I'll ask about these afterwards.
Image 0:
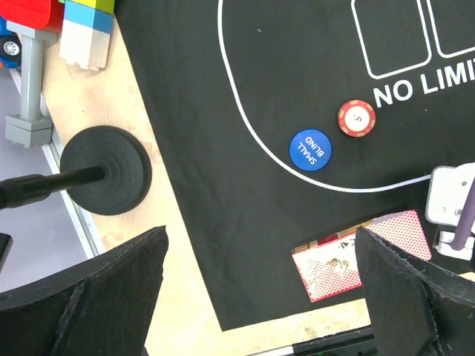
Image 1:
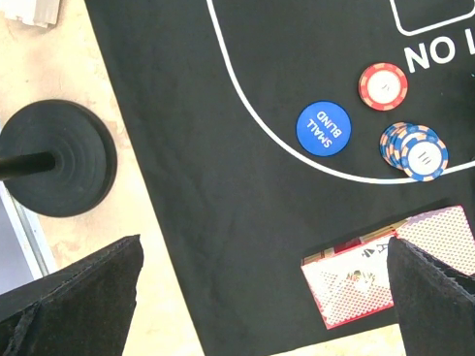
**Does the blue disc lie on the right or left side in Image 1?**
Right

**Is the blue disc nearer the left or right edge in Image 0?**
Right

